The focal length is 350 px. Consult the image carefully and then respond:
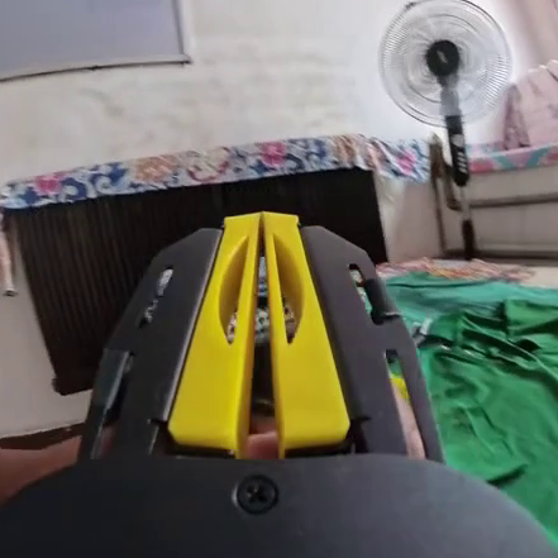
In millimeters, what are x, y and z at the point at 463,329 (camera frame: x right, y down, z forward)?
(454, 134, 813)

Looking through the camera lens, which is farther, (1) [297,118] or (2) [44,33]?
(1) [297,118]

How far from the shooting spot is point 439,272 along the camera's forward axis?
140.3 centimetres

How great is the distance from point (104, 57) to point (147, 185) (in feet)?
2.44

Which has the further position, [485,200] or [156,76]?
[485,200]

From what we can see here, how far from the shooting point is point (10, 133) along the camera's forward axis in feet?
4.07

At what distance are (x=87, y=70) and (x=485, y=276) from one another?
1.97 meters

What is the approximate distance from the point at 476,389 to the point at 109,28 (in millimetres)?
2038

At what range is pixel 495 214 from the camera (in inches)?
80.23

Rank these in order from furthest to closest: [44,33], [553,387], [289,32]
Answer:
[289,32] → [44,33] → [553,387]

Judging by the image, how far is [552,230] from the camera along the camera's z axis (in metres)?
1.74

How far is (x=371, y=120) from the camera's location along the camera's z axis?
6.715 ft

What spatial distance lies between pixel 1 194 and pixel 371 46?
2.33 metres

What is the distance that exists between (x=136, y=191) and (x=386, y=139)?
5.131ft

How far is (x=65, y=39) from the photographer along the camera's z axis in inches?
50.14

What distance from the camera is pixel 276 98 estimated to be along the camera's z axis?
5.866 ft

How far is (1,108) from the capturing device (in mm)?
1202

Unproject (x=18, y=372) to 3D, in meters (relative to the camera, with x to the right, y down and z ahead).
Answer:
(-1.176, 0.469, 1.340)

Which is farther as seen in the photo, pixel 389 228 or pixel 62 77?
pixel 389 228

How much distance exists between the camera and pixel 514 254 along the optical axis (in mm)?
2007

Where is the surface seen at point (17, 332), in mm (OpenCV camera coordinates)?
(-1165, 277, 1330)

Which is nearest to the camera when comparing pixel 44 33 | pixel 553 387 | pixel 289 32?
pixel 553 387

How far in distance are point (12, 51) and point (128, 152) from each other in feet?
2.69
